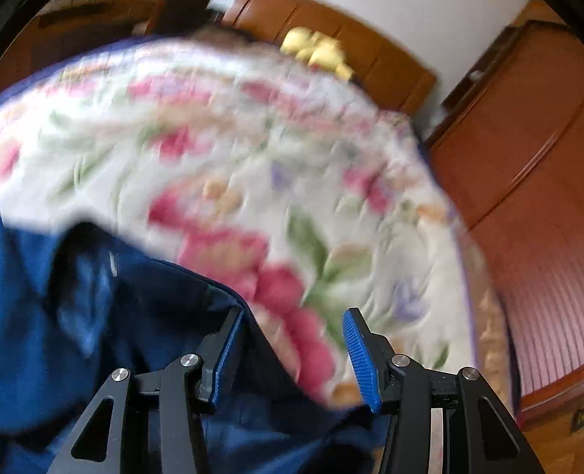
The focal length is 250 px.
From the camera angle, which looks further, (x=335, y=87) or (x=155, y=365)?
(x=335, y=87)

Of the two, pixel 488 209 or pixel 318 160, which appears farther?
pixel 488 209

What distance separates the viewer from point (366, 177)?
0.55m

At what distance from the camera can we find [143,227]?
24.0 centimetres

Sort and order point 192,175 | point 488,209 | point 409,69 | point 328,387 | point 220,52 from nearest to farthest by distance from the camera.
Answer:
point 328,387 < point 192,175 < point 488,209 < point 220,52 < point 409,69

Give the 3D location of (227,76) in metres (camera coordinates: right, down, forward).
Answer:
(-0.216, -0.539, 0.674)

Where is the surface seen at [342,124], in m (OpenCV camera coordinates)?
(0.169, -0.386, 0.764)

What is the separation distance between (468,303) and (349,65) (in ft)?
4.75

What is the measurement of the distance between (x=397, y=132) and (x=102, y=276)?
1.27 m

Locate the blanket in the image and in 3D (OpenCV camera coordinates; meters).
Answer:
[257,159], at (-0.060, -0.135, 0.411)

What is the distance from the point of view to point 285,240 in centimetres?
32.2

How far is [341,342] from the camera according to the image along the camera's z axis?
10.29 inches

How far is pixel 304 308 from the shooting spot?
0.27 meters

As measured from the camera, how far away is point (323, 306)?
0.28 meters

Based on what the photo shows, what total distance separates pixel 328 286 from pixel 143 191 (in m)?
0.27

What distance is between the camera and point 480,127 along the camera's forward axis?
762 millimetres

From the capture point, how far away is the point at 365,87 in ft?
4.21

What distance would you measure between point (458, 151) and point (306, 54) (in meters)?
0.89
